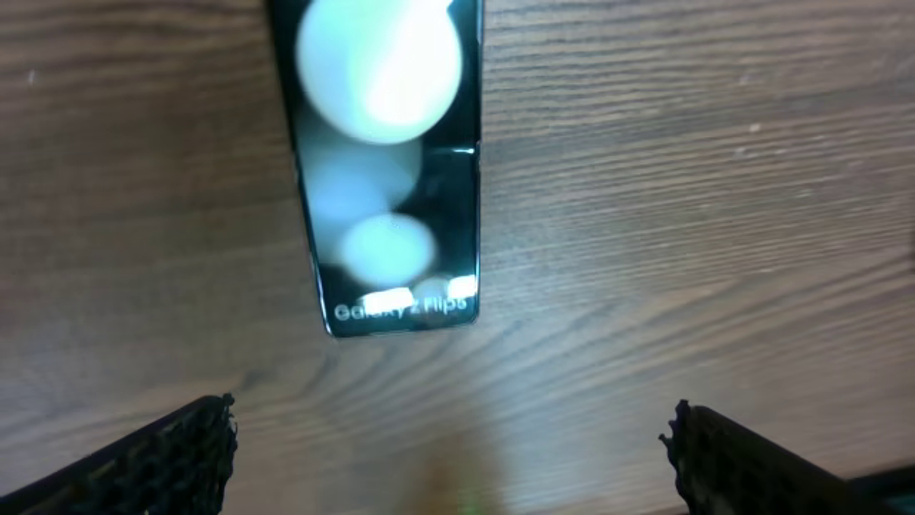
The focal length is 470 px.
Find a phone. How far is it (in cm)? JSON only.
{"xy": [379, 90], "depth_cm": 16.5}
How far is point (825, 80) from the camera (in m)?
0.193
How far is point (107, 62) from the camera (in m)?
0.156
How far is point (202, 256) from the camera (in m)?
0.194
